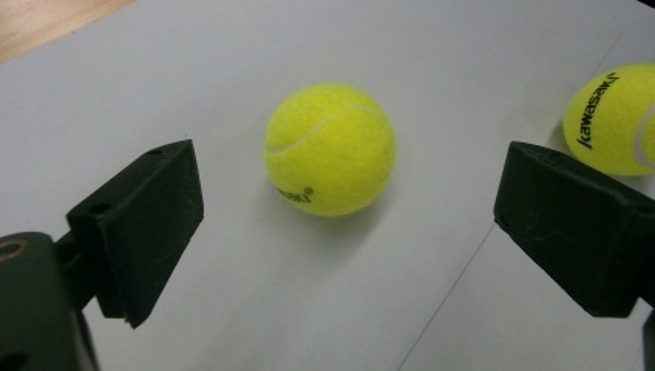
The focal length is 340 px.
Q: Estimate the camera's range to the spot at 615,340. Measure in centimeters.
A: 17.5
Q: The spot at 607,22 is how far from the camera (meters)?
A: 0.307
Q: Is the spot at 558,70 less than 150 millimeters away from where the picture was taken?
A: no
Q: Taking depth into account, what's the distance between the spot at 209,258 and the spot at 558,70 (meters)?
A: 0.297
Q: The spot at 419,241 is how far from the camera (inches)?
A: 7.4
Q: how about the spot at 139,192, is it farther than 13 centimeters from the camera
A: no
